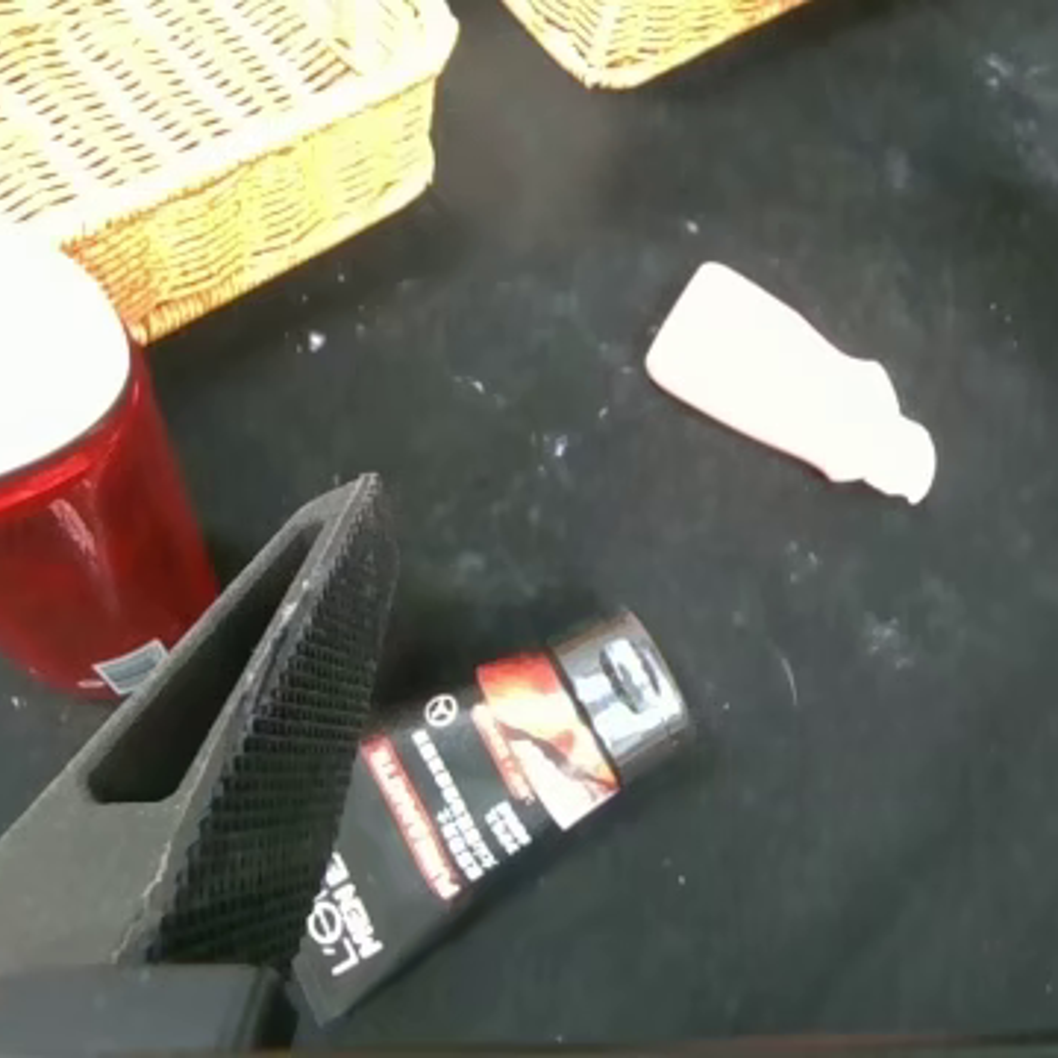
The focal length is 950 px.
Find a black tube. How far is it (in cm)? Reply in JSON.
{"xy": [492, 762], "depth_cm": 26.0}
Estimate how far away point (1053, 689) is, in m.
0.36
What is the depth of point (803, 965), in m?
0.30
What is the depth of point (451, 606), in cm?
30.8
